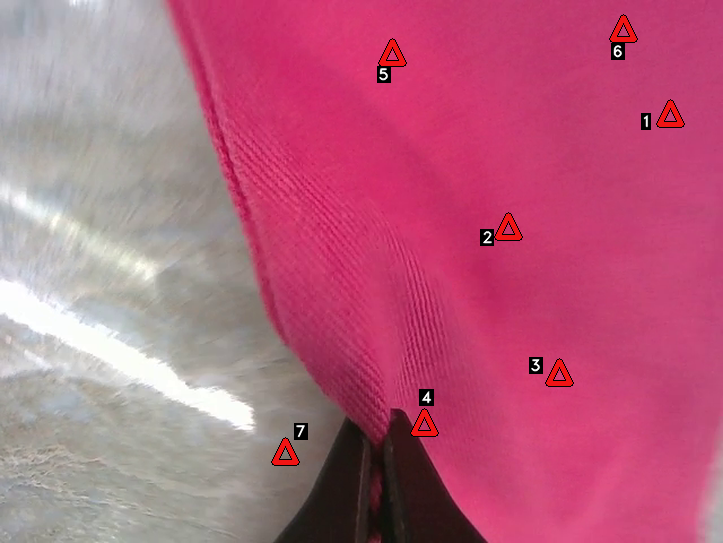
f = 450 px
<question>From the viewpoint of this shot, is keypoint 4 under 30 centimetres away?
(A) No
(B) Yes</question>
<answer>B</answer>
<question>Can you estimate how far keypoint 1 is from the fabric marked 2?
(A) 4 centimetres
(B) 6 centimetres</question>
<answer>B</answer>
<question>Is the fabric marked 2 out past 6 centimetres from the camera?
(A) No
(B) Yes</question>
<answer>B</answer>
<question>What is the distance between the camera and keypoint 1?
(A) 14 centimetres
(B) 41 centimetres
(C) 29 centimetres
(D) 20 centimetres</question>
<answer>A</answer>
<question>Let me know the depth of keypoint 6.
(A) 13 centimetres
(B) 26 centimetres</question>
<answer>A</answer>
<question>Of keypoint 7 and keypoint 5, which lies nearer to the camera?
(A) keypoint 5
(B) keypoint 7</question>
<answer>A</answer>
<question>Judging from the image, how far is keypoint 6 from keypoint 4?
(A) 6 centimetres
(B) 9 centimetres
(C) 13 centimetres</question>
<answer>C</answer>
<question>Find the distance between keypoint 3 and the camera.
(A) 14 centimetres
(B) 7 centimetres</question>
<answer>A</answer>
